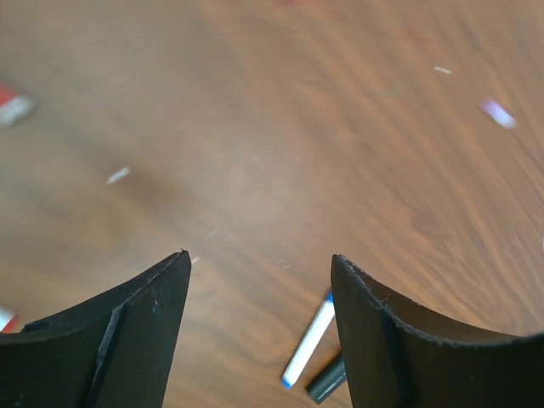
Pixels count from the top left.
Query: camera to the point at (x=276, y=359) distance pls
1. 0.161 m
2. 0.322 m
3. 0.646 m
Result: 2
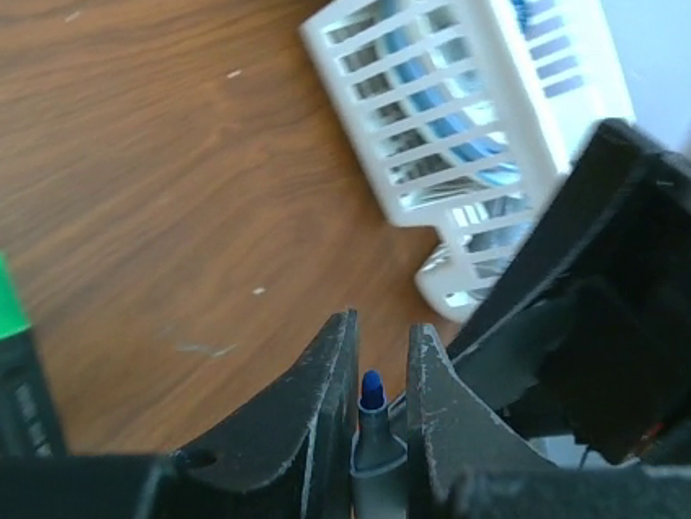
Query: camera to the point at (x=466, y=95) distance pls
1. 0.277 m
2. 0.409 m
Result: 2
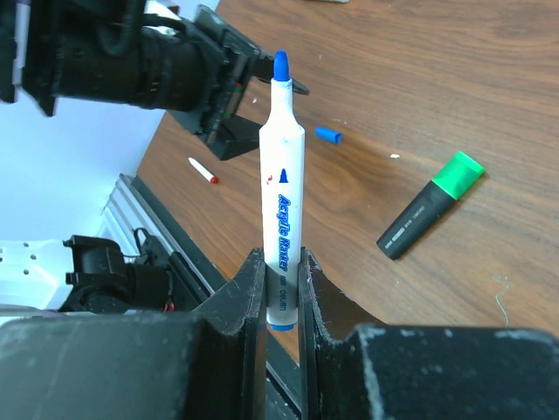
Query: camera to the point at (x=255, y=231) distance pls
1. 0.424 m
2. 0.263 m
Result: 1
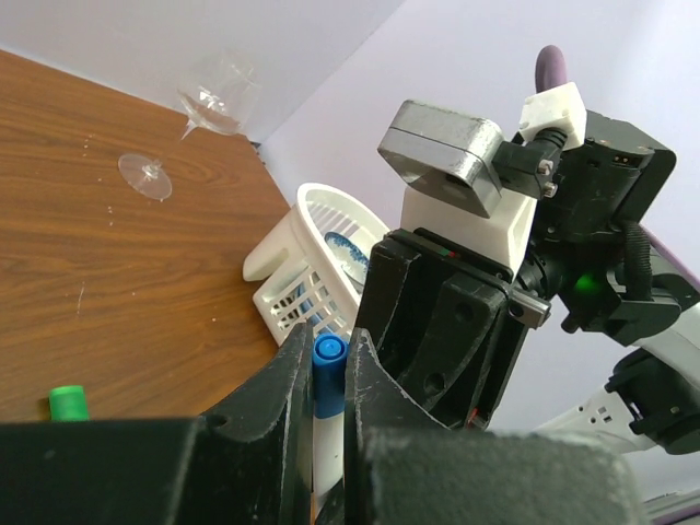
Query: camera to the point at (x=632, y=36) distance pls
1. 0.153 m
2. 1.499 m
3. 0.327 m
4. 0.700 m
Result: 4
